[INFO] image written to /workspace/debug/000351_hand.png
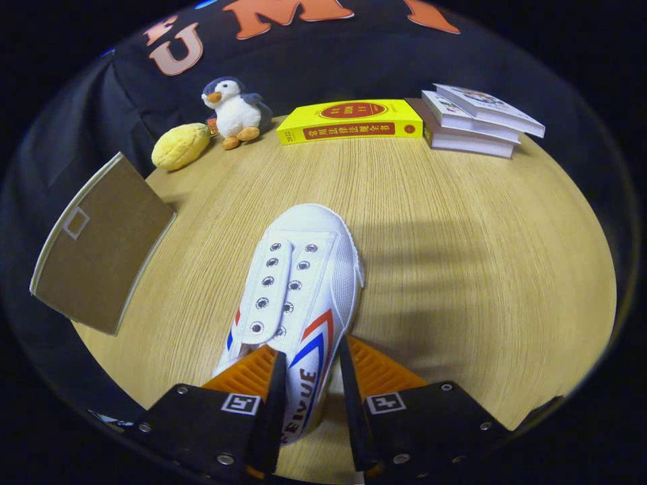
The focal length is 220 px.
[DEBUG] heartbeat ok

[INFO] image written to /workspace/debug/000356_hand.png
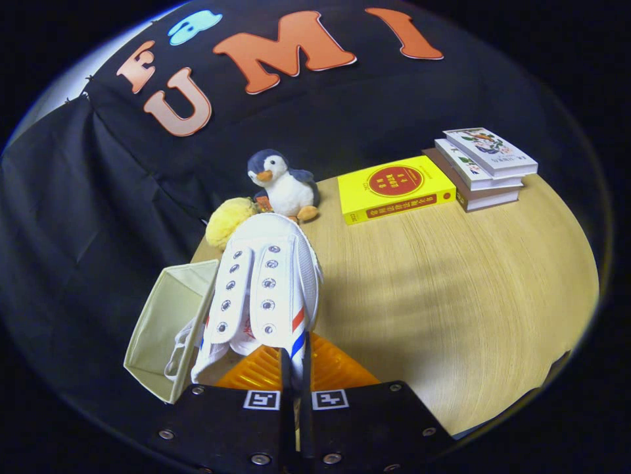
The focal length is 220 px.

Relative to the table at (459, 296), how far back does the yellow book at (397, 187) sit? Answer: 7 inches.
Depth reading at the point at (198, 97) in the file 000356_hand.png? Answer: 20 inches.
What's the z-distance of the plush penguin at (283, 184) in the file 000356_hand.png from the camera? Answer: 20 inches.
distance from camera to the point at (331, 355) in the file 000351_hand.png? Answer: 5 inches.
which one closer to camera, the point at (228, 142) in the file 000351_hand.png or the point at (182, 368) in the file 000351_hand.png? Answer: The point at (182, 368) in the file 000351_hand.png.
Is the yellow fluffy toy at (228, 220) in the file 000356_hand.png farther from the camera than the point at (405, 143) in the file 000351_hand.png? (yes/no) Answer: Yes.
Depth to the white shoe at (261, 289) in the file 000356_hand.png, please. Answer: 5 inches.
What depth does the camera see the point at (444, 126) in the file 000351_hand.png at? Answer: 10 inches.
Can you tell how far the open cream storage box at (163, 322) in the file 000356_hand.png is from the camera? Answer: 13 inches.
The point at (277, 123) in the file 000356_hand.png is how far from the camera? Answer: 23 inches.
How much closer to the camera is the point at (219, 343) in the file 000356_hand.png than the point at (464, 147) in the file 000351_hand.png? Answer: 6 inches.
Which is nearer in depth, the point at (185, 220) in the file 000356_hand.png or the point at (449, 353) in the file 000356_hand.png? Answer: The point at (449, 353) in the file 000356_hand.png.
